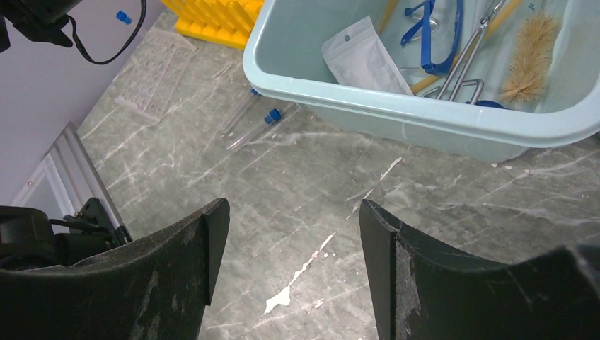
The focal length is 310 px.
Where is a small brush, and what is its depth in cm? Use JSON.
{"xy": [529, 57], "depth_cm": 23.4}
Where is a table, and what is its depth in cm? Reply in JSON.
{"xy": [297, 170], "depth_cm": 35.0}
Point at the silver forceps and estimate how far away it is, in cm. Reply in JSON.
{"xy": [468, 63], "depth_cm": 27.0}
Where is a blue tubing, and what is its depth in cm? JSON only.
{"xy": [426, 42], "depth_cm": 27.2}
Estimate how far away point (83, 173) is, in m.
0.524
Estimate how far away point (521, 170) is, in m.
0.258
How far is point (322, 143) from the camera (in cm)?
34.4
